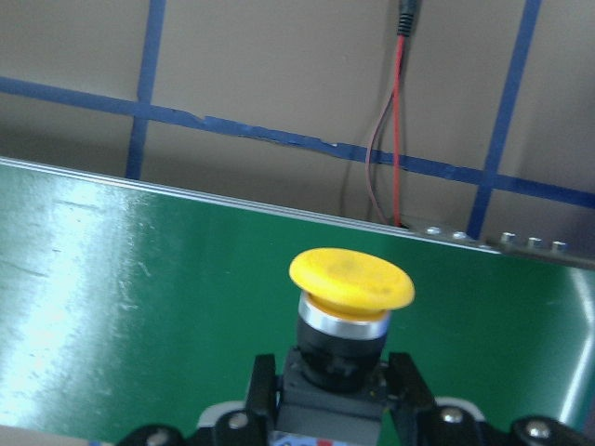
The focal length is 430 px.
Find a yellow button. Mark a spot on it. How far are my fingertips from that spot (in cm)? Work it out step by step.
Where the fingertips would meet: pixel (331, 378), depth: about 16.0 cm
Yellow button: pixel (350, 283), depth: about 14.0 cm
Forward = object depth - fingertip depth = 14.0 - 16.0 = -2.0 cm
Right of the fingertips: about 0.5 cm
Down from the fingertips: about -3.8 cm
Total distance = sqrt(forward^2 + right^2 + down^2) = sqrt((-2.0)^2 + 0.5^2 + (-3.8)^2) = 4.3 cm
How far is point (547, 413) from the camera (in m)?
0.25
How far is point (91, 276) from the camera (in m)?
0.23
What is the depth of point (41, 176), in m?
0.23
